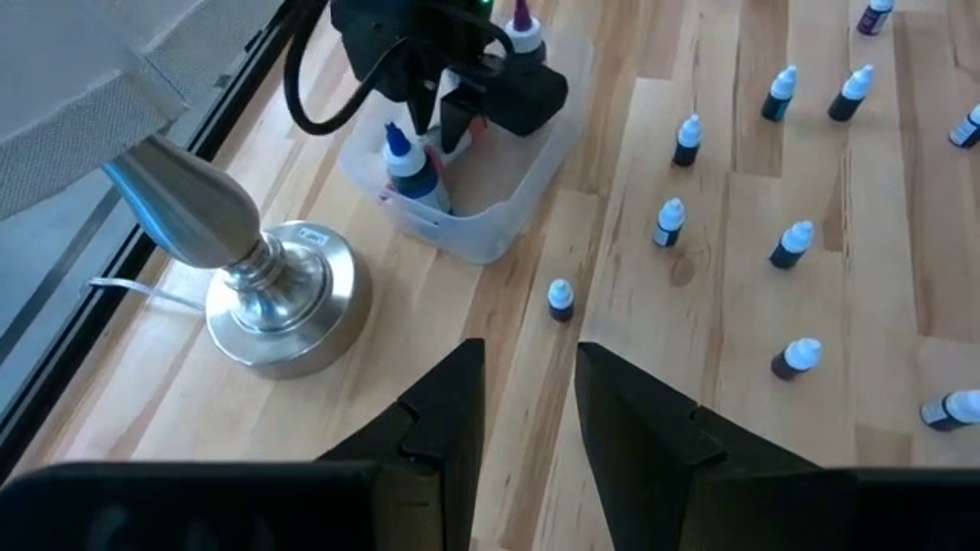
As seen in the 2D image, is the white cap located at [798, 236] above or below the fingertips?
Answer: above
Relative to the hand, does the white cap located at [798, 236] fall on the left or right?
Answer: right
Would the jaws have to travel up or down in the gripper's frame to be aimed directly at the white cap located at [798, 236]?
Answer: down
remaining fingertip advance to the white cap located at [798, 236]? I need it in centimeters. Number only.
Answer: 24
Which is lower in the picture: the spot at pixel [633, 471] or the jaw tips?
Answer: the spot at pixel [633, 471]
